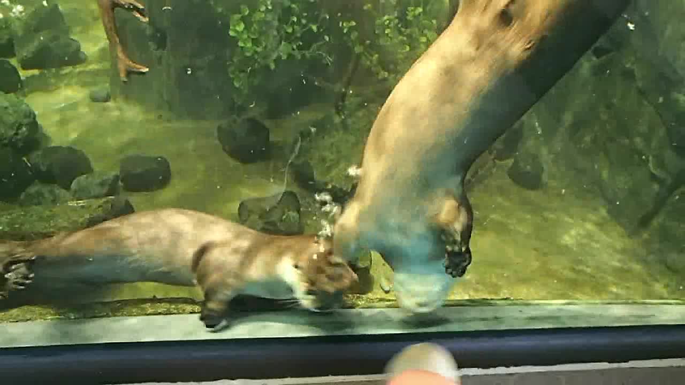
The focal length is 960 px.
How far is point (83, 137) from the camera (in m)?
2.66
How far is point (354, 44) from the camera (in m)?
2.68
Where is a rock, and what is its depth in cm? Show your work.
Pixel: (50, 52)
Endpoints: (17, 55), (83, 52)
Span in the image = sqrt((83 - 17)**2 + (55 - 52)**2) = 66 px
Real span ~ 18.0 cm
Depth = focal length * real span / span in the image = 960 * 18.0 / 66 = 261.8 cm
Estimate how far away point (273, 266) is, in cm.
284.2
